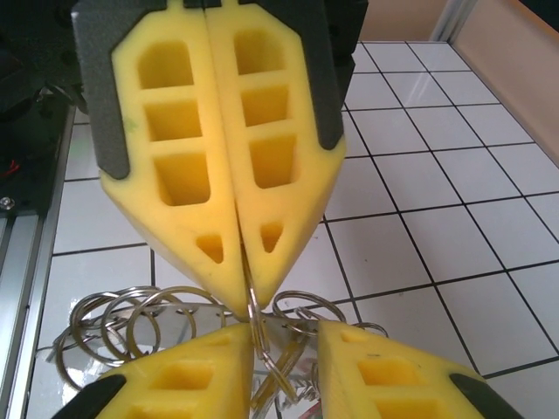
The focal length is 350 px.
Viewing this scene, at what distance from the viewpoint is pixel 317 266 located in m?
0.382

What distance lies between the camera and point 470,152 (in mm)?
527

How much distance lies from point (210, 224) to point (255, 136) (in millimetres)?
21

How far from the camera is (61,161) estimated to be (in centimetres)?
42.2

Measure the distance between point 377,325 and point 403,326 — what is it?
0.092 ft

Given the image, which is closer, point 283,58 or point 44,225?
point 283,58

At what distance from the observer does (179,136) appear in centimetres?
7.8

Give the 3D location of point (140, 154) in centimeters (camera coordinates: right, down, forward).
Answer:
(-2.8, -1.2, 6.9)

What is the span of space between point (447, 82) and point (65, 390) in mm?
718

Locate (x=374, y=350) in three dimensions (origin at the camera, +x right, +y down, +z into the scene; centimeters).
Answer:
(2.0, 2.9, 7.3)

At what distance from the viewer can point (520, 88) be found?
625 millimetres

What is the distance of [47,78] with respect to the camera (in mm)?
102

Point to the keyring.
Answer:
(251, 304)

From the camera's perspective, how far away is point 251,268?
71mm

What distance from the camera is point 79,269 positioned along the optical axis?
1.134ft

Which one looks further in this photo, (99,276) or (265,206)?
(99,276)

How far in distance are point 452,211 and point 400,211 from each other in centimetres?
7.3

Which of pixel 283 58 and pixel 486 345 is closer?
pixel 283 58
